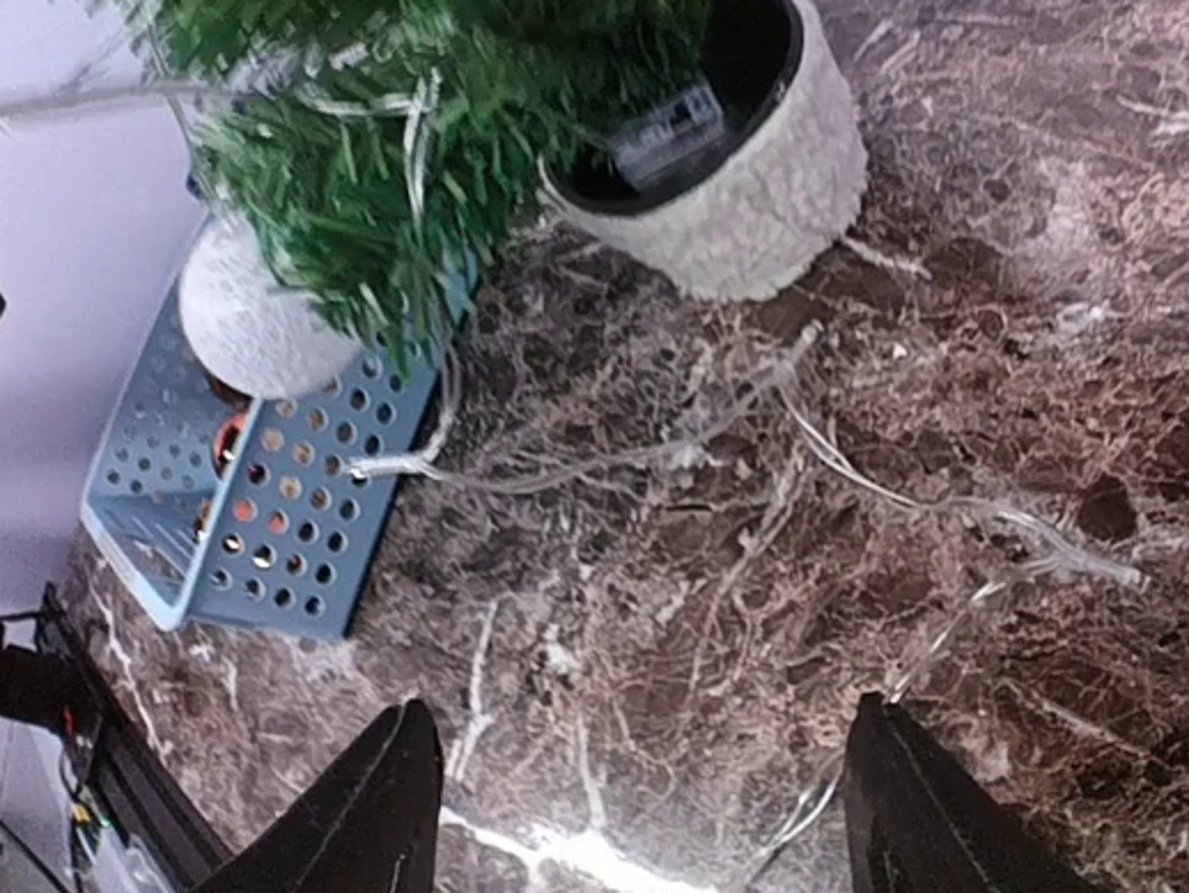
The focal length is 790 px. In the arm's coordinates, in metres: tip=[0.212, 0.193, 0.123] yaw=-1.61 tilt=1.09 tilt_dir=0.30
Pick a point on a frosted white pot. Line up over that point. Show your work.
Frosted white pot: pixel (735, 230)
Spot straight below the gripper: (892, 749)
Offset right in the image ~ -0.015 m
Offset up in the image ~ 0.142 m
Image right, in the arm's axes = (cos(yaw), sin(yaw)) = (cos(-1.61), sin(-1.61)) = (-0.039, -0.999)
Image up, in the arm's axes = (-sin(yaw), cos(yaw)) = (0.999, -0.039)
Move = offset right * image right + offset up * image up = -0.015 * (-0.039, -0.999) + 0.142 * (0.999, -0.039) = (0.142, 0.009) m
Target = tip + move = (0.212, 0.193) + (0.142, 0.009) = (0.354, 0.202) m
Length of the move = sqrt(0.142**2 + 0.009**2) = 0.142 m
Lined up before the move (within 0.02 m)? 0.142 >= 0.02, so no
